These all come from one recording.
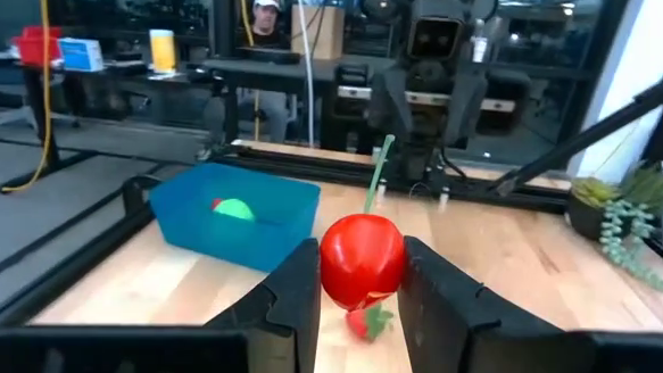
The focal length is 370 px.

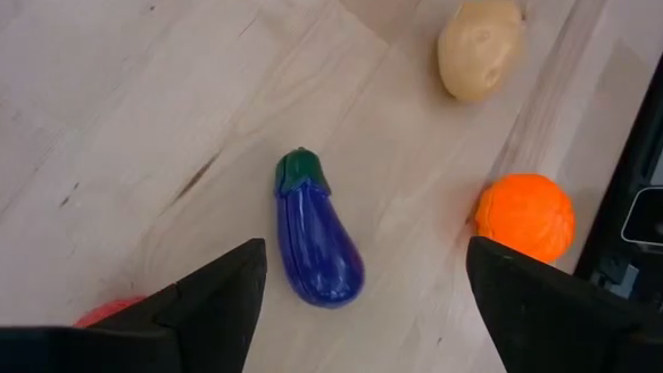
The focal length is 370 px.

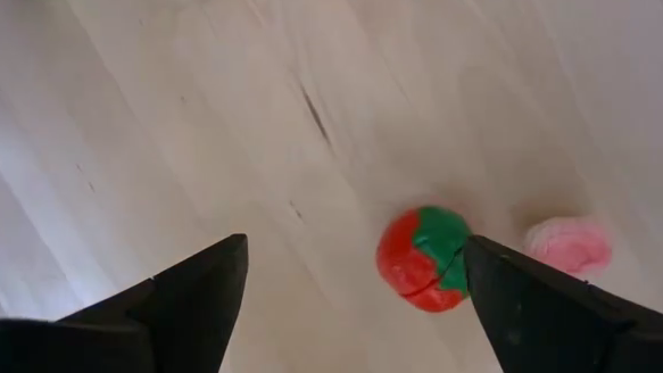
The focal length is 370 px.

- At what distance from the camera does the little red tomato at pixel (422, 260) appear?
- 0.14 metres
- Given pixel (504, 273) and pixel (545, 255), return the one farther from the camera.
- Pixel (545, 255)
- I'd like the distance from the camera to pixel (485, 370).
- 0.17 metres
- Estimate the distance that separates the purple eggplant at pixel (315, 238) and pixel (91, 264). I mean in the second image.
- 0.09 metres
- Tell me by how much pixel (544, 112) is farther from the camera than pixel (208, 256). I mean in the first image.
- 2.97 metres
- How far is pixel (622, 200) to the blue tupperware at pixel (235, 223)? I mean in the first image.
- 0.53 metres
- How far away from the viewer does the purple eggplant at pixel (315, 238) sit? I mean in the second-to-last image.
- 0.15 metres
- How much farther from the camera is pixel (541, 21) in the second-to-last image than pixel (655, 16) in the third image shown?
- 0.13 metres
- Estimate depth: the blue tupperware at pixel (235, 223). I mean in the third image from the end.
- 0.40 metres
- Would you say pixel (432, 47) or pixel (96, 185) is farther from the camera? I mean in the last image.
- Pixel (96, 185)
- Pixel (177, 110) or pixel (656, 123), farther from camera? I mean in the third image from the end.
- Pixel (177, 110)
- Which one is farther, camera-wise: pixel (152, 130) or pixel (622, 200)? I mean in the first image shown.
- Pixel (152, 130)
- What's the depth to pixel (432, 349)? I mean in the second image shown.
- 0.19 metres
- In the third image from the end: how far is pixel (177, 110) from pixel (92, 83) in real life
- 0.84 metres
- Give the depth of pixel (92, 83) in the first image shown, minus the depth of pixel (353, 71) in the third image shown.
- 3.31 metres
